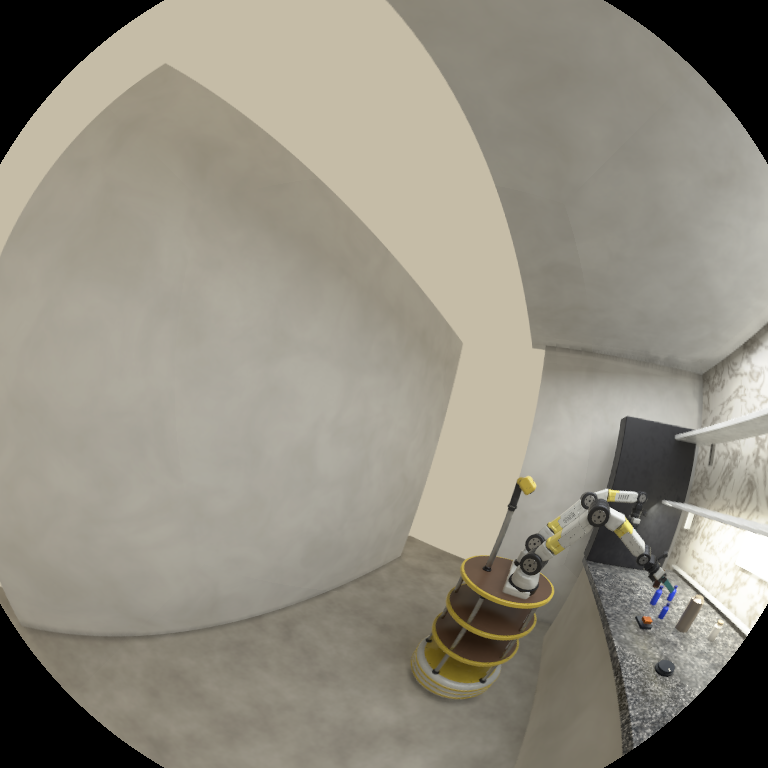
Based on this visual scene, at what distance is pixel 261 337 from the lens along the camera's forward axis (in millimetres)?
1104

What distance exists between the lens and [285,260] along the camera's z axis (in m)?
1.116

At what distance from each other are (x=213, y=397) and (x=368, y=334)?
103.0cm

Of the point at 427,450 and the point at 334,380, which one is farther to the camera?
the point at 427,450

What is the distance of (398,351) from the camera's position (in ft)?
6.568

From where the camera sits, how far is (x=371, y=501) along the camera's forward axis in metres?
2.042

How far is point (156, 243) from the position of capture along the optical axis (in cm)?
62.8

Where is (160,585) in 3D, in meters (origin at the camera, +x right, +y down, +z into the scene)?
(-1.088, 0.981, 0.694)

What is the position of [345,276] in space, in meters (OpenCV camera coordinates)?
(-0.222, -0.620, 1.444)

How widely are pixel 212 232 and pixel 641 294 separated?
2318 millimetres

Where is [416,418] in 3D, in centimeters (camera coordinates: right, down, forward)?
(29.7, 31.6, 241.4)

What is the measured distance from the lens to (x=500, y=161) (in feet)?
2.494

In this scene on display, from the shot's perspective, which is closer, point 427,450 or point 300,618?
point 300,618

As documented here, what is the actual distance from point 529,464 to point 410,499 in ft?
4.172

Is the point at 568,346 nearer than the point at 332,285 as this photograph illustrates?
No

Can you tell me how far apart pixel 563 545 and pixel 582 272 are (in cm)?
147.5

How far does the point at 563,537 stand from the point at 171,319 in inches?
71.95

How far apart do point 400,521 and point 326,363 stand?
197.7 centimetres

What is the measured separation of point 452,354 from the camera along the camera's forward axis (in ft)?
9.411

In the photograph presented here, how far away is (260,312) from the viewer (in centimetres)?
107.5

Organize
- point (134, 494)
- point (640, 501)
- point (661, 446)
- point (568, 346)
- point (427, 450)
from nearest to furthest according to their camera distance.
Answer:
point (134, 494) → point (640, 501) → point (661, 446) → point (568, 346) → point (427, 450)

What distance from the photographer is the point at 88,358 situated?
0.503m

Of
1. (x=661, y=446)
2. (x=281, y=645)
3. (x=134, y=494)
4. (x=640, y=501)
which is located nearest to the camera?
(x=134, y=494)
